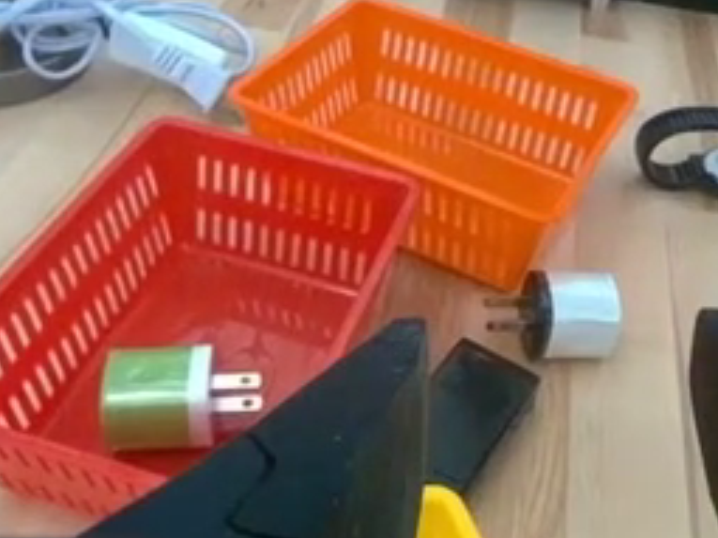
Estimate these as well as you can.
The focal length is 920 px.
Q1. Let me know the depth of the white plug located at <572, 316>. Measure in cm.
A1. 35.2 cm

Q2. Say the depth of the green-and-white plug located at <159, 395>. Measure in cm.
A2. 29.6 cm

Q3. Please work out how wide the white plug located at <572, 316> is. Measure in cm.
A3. 3.4 cm

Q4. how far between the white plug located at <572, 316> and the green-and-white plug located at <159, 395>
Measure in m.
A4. 0.152 m

